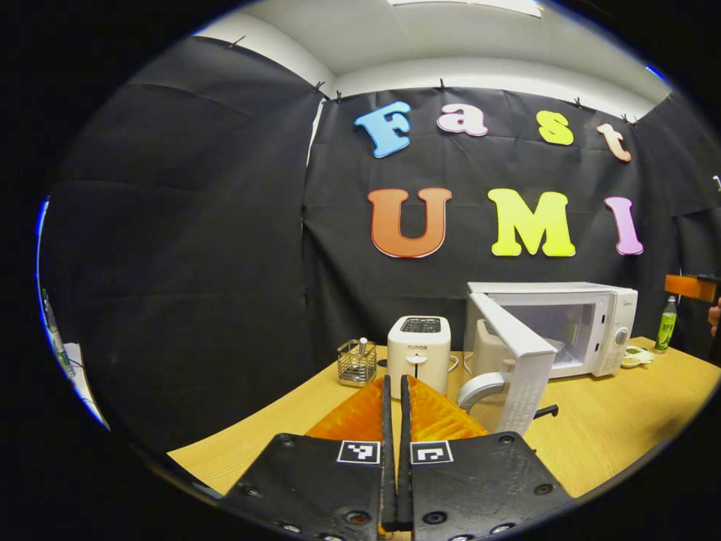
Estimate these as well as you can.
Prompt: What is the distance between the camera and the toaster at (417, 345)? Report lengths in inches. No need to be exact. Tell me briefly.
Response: About 15 in from the camera.

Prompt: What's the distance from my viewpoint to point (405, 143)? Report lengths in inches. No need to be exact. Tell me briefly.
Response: Approximately 34 in.

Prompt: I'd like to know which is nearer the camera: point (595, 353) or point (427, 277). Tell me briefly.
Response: Point (595, 353).

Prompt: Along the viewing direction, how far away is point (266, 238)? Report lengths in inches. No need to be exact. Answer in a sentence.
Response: Point (266, 238) sits about 30 in away.

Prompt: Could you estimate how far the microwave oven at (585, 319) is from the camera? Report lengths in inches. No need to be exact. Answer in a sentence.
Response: I'd say 13 in.

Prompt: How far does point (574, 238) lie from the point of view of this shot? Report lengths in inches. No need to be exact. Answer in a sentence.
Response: Its depth is about 24 in.

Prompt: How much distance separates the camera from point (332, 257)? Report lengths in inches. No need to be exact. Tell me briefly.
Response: Approximately 34 in.

